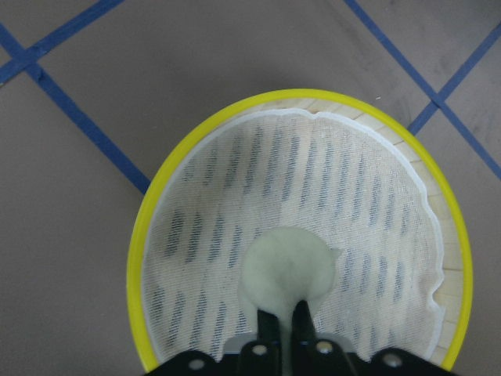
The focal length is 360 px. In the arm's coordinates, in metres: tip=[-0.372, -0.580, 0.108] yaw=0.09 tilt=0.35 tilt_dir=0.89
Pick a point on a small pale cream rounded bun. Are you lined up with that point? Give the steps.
Small pale cream rounded bun: pixel (288, 269)
Where the gripper would land: (242, 295)
Error right in the image ≈ 0.001 m
Error up in the image ≈ 0.022 m
Image right, in the arm's axes = (cos(yaw), sin(yaw)) = (cos(0.09), sin(0.09)) = (0.996, 0.090)
Image up, in the arm's axes = (-sin(yaw), cos(yaw)) = (-0.090, 0.996)
Move = error right · image right + error up · image up = 0.001 · (0.996, 0.090) + 0.022 · (-0.090, 0.996) = (-0.001, 0.022) m
New position = tip + move = (-0.372, -0.580) + (-0.001, 0.022) = (-0.373, -0.558) m
Distance to move = √((-0.001)² + 0.022²) = 0.022 m
Lined up (within 0.02 m)? 0.022 ≥ 0.02, so no
